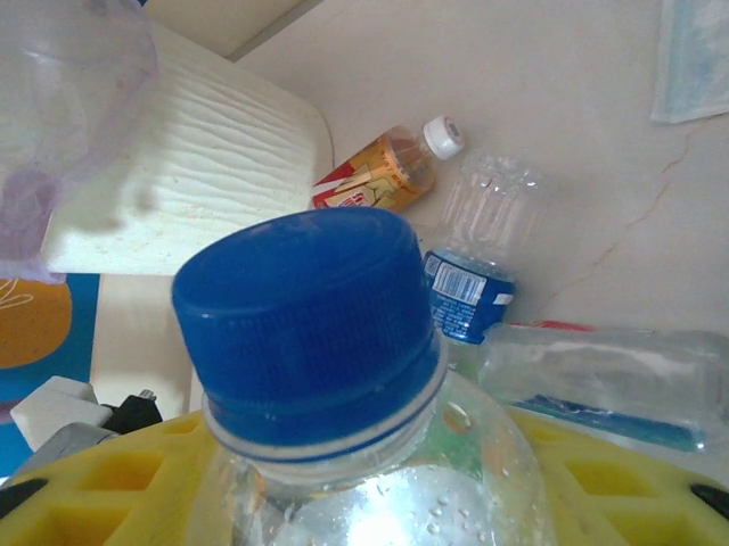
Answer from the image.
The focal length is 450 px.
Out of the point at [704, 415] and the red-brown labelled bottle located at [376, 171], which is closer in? The point at [704, 415]
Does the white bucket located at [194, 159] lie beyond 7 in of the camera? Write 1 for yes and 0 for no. 1
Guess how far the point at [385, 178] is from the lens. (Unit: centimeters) Around 34.5 cm
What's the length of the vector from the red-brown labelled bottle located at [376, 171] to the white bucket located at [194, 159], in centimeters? Around 14.9 cm
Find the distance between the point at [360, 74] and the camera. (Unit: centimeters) Around 46.1 cm
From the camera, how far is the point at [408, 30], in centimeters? Around 41.5 cm
